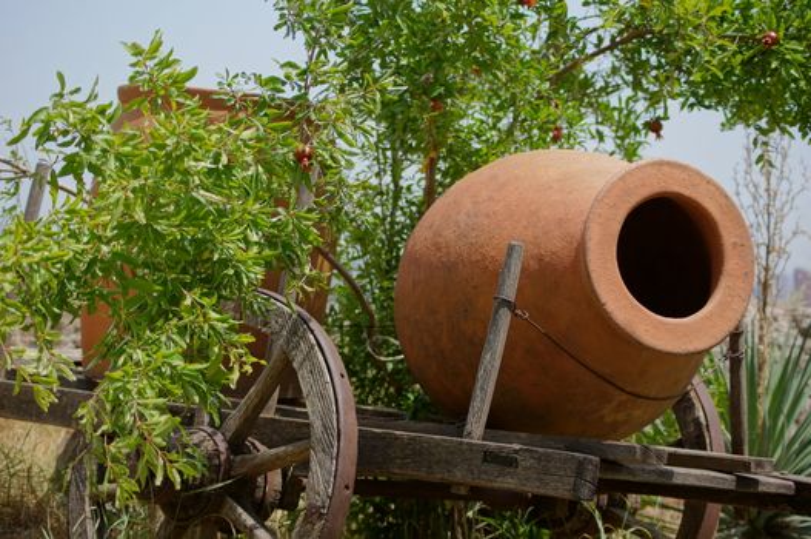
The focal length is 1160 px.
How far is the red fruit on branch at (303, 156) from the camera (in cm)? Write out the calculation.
Edge pixels: (305, 144), (305, 171)
Actual size ~ 7.2 cm
Size in pixels = 171 - 144 = 27 px
Distance = focal length * actual size / size in pixels = 1160 * 7.2 / 27 = 309.3 cm
